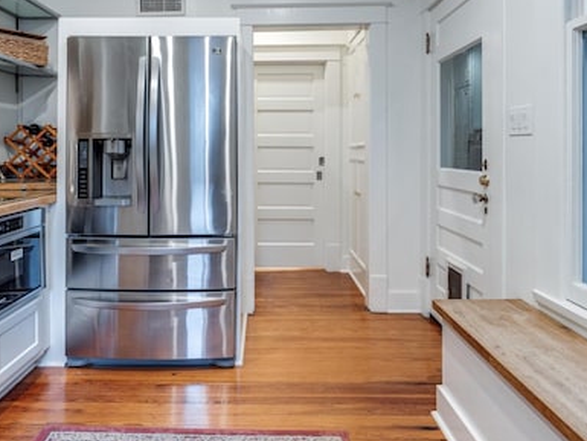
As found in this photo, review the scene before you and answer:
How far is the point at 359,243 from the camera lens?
4.15m

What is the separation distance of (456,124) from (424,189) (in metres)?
0.60

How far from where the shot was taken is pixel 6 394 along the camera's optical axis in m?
2.21

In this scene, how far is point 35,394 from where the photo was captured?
223cm

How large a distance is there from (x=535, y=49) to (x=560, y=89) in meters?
0.26

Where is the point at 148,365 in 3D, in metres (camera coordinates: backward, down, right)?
(-2.57, 0.78, -0.79)

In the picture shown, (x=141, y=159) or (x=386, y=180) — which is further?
(x=386, y=180)

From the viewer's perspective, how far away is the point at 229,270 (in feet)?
8.18

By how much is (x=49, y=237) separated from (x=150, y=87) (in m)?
0.95

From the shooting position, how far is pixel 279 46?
447 cm

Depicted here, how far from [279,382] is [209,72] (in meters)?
1.60

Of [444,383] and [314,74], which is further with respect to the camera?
[314,74]

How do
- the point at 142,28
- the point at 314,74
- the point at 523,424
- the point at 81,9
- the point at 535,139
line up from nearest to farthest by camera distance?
the point at 523,424 < the point at 535,139 < the point at 142,28 < the point at 81,9 < the point at 314,74

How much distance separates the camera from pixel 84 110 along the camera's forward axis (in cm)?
230

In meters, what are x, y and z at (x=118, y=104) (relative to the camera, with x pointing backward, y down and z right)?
(-2.30, -0.59, -0.89)

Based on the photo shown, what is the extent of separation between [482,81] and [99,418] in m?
2.45

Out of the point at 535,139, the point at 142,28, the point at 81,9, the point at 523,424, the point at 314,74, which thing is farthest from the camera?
the point at 314,74

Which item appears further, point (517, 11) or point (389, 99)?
point (389, 99)

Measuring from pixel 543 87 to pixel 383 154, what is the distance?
157 cm

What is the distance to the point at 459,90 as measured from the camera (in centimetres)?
290

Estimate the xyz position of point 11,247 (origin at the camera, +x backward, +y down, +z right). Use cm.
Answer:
(-208, 12, -129)

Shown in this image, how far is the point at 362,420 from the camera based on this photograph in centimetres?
211

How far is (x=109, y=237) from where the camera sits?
94.7 inches
